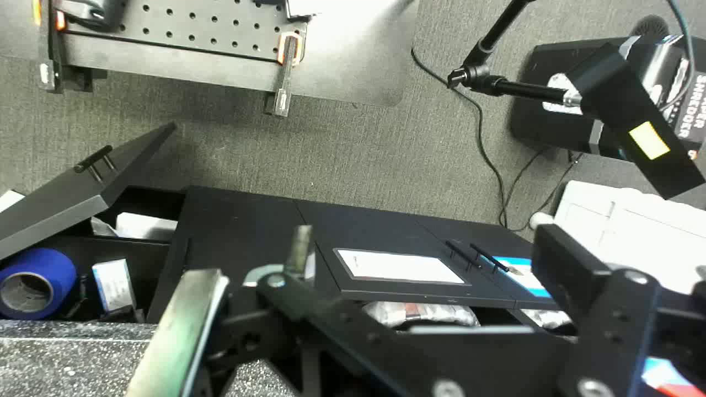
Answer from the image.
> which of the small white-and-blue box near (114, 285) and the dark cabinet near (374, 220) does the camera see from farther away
the dark cabinet
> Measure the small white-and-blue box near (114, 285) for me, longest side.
about 0.114m
